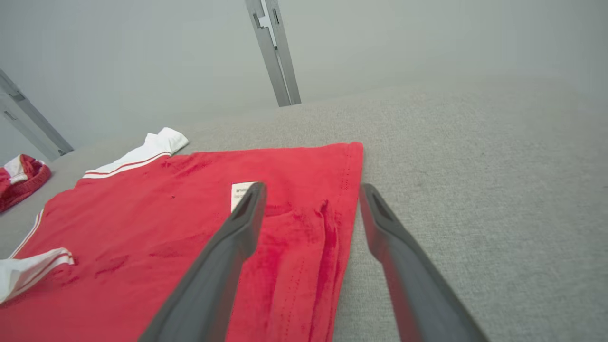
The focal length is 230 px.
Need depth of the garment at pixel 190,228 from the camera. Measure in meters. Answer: about 0.231 m
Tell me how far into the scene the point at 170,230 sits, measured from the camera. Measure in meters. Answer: about 0.235 m
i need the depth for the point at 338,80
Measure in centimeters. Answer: about 68.2 cm
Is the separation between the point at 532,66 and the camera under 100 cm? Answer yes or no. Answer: yes
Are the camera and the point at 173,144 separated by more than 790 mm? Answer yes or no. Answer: no
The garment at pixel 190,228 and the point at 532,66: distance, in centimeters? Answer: about 87.6 cm
